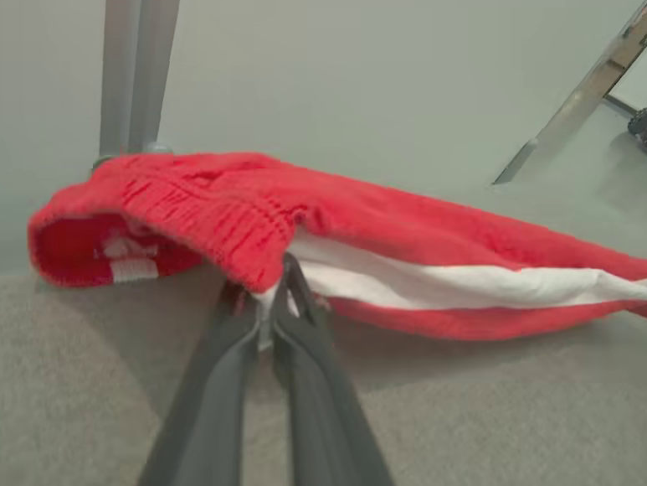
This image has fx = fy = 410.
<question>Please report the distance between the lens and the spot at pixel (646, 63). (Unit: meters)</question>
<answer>Around 3.04m</answer>
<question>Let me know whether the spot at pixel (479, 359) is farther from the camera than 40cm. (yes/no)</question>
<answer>No</answer>
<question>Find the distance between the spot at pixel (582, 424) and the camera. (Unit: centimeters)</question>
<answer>Around 20cm</answer>
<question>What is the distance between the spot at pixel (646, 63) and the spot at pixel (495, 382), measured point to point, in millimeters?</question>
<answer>Around 3763mm</answer>
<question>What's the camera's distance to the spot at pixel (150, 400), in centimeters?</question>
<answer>Around 12cm</answer>
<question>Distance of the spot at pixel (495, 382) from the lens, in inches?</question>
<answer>Around 7in</answer>
